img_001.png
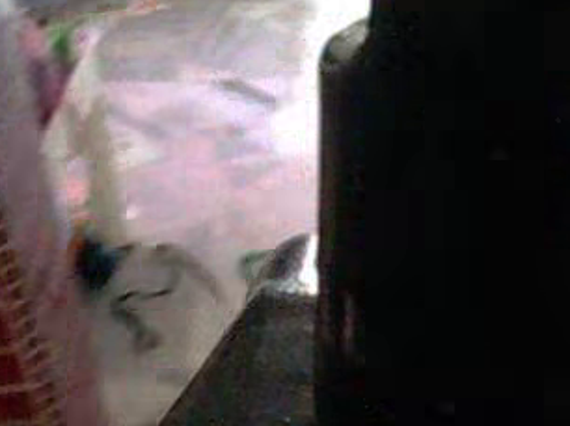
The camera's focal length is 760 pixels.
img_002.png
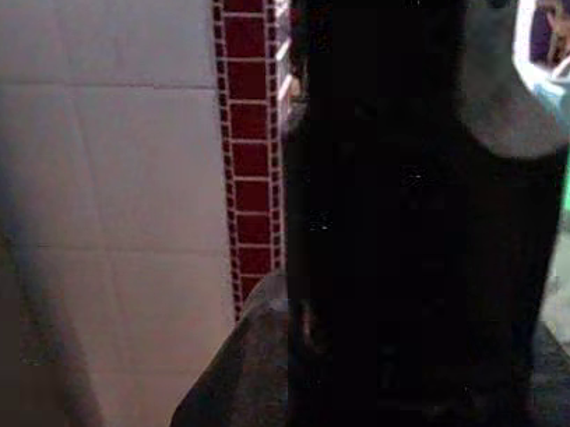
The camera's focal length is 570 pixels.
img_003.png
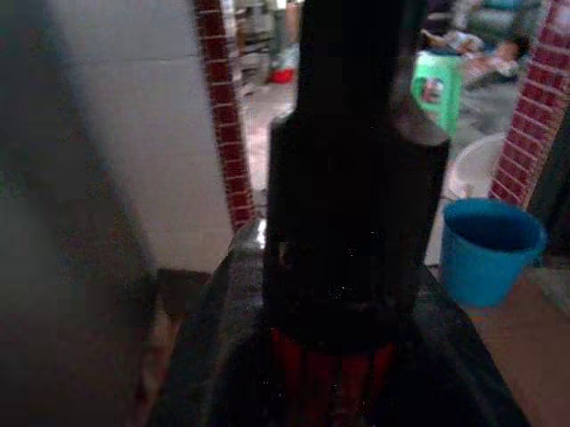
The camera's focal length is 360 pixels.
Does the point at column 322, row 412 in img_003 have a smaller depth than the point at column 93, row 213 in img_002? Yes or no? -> yes
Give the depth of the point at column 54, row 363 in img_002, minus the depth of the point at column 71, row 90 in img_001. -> -0.215 m
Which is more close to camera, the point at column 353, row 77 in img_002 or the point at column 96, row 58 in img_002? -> the point at column 353, row 77 in img_002
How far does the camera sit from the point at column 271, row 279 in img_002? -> around 0.084 m
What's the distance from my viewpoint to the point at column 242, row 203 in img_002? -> around 0.750 m
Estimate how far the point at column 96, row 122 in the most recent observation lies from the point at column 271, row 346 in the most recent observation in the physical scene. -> around 0.953 m
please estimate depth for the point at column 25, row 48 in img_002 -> around 0.699 m
